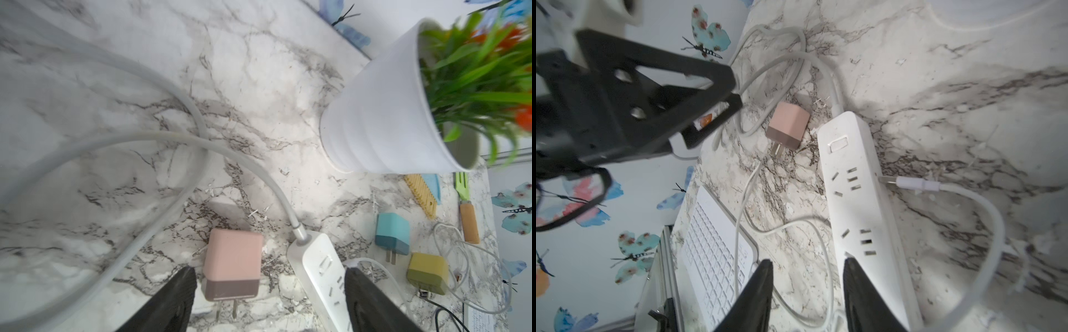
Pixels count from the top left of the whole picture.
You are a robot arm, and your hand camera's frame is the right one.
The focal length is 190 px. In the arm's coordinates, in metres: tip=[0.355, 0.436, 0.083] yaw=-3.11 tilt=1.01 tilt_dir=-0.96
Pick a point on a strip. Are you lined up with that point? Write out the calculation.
Strip: at (855, 187)
Spot straight below the gripper: (865, 257)
Error right in the image ≈ 0.009 m (as if seen from straight overhead; perspective puts the point's pixel left of the landing spot)
Error up in the image ≈ 0.047 m
Image right, in the arm's axes = (cos(yaw), sin(yaw)) = (cos(-3.11), sin(-3.11)) = (-1.000, -0.032)
Image up, in the arm's axes = (-sin(yaw), cos(yaw)) = (0.032, -1.000)
Move = error right × image right + error up × image up = 0.009 × (-1.000, -0.032) + 0.047 × (0.032, -1.000) = (-0.007, -0.047) m
Target = tip + move = (0.355, 0.436) + (-0.007, -0.047) = (0.348, 0.389) m
Length of the move = √((-0.007)² + (-0.047)²) = 0.048 m
Lined up (within 0.02 m)? 0.048 ≥ 0.02, so no
